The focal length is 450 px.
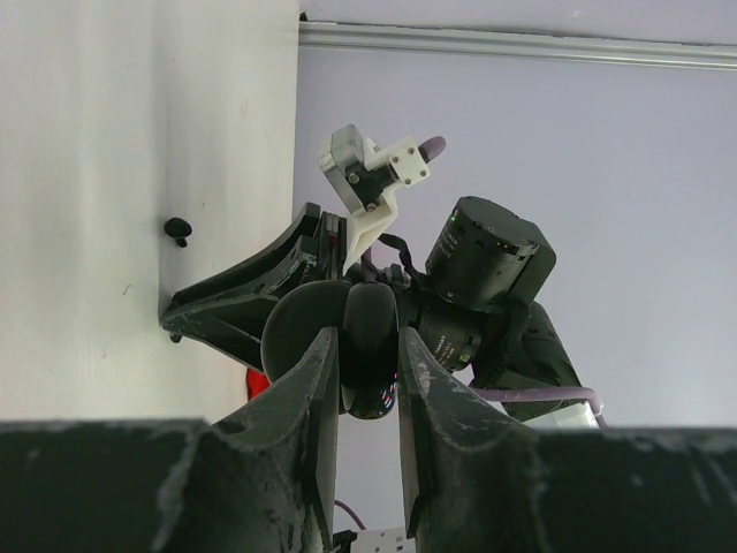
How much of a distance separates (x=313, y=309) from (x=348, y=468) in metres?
0.778

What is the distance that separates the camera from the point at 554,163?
2.610 feet

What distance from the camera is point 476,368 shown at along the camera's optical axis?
1.043 feet

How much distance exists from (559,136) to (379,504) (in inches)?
29.88

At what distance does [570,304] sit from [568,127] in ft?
1.043

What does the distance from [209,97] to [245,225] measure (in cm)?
15.4

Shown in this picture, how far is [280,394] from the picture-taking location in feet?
0.297

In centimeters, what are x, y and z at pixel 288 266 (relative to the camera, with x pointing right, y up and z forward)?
(-5.1, 0.5, 26.3)

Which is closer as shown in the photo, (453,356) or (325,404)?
(325,404)

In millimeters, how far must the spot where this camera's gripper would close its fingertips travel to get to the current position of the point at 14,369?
143

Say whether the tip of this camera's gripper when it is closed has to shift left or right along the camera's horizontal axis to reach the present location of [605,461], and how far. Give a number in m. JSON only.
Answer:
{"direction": "right", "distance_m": 0.019}

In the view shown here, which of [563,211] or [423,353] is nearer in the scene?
[423,353]

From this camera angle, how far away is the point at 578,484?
32 millimetres

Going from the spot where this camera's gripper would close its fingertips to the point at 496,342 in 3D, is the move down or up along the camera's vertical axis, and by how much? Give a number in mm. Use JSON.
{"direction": "down", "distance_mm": 26}

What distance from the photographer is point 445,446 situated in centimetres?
6.5

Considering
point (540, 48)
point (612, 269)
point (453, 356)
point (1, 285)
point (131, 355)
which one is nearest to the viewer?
point (1, 285)

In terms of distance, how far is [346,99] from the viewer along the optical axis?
30.93 inches

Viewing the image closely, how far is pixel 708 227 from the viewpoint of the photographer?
2.649ft

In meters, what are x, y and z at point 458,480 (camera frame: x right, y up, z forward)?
(0.010, -0.026, 0.056)

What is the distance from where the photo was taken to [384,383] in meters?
0.142

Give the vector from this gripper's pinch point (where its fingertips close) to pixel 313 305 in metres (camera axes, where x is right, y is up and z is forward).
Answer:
(-0.021, 0.008, 0.018)

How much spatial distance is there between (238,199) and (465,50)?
0.524 metres

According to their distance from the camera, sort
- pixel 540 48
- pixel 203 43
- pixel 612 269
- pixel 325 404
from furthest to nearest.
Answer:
pixel 612 269, pixel 540 48, pixel 203 43, pixel 325 404

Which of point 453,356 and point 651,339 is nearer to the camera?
point 453,356

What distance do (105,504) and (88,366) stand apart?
0.754 ft

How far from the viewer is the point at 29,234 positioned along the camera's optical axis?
17.9 centimetres

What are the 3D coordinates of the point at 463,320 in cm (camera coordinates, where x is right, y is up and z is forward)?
(5.9, -3.0, 30.0)
